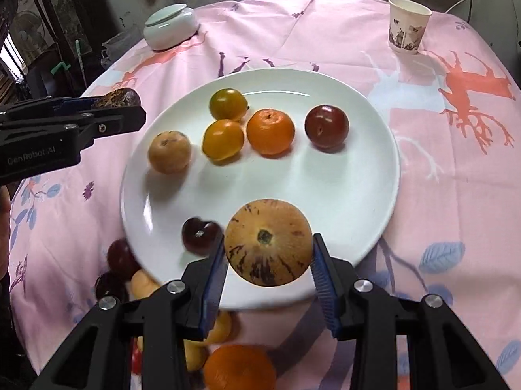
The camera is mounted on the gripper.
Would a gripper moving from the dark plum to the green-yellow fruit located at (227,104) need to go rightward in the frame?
no

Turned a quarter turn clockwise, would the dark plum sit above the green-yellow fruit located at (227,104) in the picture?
no

